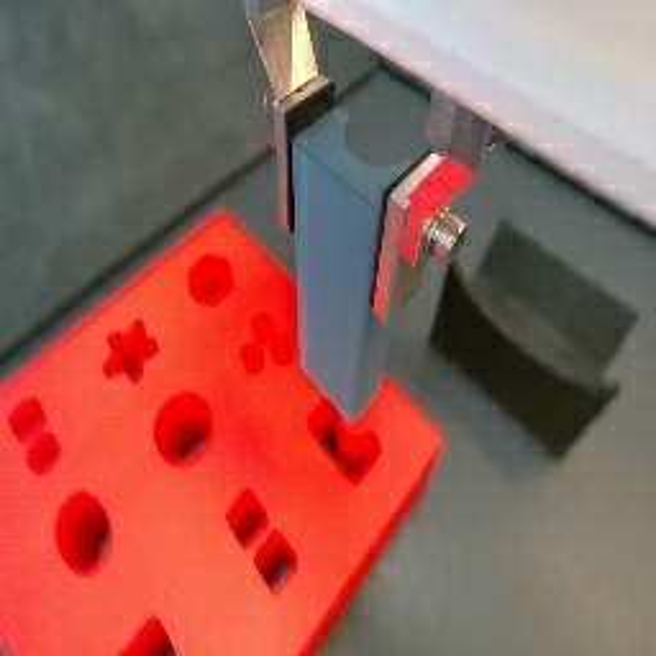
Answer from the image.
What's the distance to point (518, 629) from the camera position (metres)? 0.245 metres
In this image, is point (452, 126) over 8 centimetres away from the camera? yep
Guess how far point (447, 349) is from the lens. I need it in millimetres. 330 millimetres
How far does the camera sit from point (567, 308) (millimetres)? 332 millimetres
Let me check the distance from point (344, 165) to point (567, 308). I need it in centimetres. 28.9 centimetres
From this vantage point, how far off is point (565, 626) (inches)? 9.7 inches
